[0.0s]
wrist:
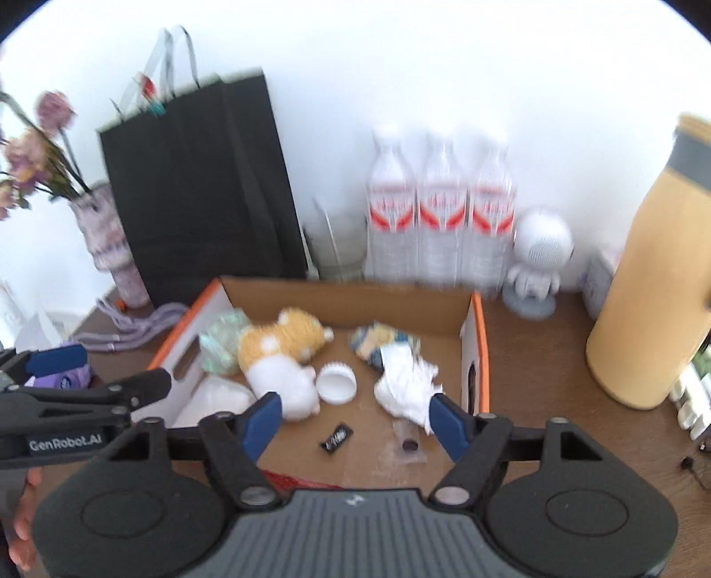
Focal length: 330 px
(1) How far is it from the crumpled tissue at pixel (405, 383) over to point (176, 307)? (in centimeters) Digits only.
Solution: 34.1
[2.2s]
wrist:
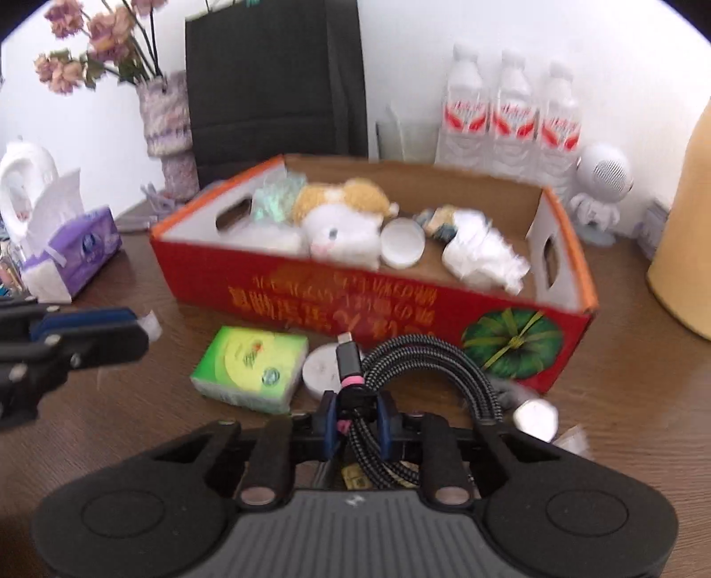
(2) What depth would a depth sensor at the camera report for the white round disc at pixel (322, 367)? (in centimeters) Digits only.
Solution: 20.2
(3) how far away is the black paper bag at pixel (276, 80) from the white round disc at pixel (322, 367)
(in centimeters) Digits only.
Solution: 35.8
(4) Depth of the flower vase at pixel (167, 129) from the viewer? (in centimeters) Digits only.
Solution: 40.8
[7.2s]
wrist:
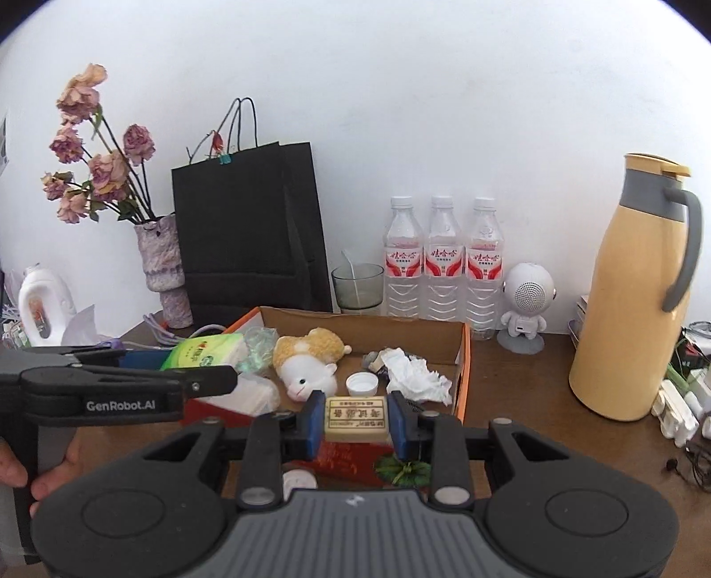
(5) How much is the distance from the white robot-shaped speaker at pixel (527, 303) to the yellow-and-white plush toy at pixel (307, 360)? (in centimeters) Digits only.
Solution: 32.1
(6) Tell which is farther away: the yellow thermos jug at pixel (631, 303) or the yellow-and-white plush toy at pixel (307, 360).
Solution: yellow-and-white plush toy
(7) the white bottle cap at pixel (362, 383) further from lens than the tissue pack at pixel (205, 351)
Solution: Yes.
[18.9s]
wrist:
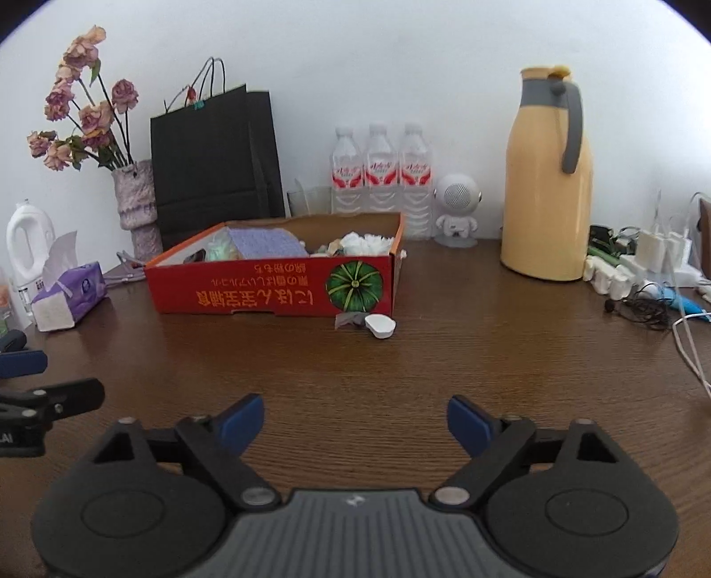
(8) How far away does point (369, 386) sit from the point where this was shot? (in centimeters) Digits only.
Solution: 25.4
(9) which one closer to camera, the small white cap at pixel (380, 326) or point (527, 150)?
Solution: small white cap at pixel (380, 326)
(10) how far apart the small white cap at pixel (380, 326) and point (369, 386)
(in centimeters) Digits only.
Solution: 7.5
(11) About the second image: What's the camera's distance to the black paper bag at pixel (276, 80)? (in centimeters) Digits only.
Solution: 32.4
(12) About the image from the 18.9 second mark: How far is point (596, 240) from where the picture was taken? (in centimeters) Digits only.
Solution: 47.3
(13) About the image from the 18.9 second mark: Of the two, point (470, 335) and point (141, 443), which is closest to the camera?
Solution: point (141, 443)
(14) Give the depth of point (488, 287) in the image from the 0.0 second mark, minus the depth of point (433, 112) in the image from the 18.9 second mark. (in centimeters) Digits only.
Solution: -8.5
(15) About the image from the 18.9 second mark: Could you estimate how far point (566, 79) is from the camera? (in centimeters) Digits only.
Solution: 28.6
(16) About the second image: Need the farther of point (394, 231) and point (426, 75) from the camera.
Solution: point (426, 75)
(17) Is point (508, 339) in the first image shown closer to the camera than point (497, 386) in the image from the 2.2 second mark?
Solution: No.
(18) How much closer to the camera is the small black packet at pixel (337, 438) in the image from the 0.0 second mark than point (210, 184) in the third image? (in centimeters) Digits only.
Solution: 17.0
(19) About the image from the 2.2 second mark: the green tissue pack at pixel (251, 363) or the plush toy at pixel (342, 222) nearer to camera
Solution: green tissue pack
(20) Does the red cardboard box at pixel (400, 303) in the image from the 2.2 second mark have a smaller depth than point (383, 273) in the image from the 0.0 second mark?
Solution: Yes.
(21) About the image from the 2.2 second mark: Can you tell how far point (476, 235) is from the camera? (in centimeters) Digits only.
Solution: 26.9
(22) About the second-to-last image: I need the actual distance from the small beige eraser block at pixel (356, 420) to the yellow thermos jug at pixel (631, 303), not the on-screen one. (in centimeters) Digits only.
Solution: 33.0
